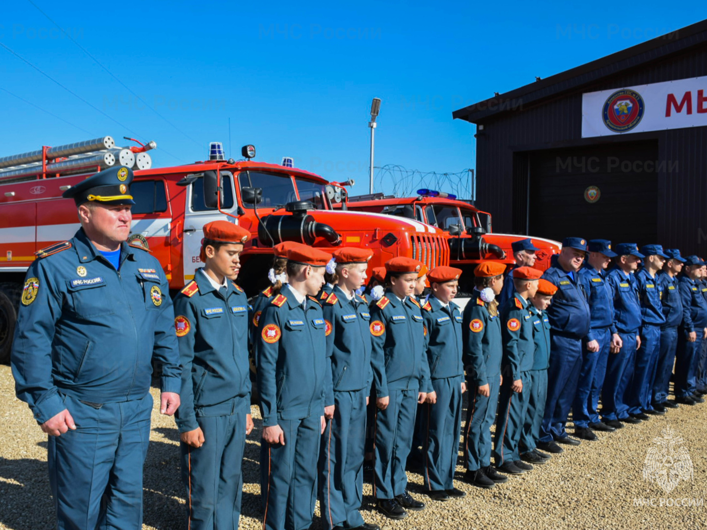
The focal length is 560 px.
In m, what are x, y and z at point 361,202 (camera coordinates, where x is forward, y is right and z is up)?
(9.83, 0.15, 1.09)

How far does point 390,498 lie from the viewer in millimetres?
3850

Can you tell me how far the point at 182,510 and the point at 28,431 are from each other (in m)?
2.60

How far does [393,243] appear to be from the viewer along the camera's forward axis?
22.4ft

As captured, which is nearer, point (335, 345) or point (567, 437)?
point (335, 345)

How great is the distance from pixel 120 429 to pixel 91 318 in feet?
1.67

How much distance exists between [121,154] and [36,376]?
20.0ft

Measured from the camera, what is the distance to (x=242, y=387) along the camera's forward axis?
3015 mm

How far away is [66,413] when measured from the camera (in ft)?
7.41

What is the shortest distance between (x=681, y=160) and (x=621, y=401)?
26.9ft

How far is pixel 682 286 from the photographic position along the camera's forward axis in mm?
7955

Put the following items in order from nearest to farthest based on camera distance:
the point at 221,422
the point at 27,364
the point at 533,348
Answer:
the point at 27,364
the point at 221,422
the point at 533,348

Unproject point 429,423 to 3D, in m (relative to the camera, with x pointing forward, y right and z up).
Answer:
(4.10, 0.55, -1.16)

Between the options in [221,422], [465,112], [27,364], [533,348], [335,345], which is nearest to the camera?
[27,364]

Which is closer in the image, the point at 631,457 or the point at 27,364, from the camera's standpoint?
the point at 27,364

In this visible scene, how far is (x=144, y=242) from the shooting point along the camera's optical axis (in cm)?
656

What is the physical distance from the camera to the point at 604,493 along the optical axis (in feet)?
13.8

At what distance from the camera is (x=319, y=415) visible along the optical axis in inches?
131

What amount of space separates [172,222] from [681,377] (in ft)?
23.0

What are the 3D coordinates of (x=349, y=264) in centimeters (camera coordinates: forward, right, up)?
(379, -2, 0)

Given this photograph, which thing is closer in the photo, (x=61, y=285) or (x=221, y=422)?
(x=61, y=285)

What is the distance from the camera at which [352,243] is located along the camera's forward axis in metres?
6.91

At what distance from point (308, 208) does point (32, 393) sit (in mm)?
4613
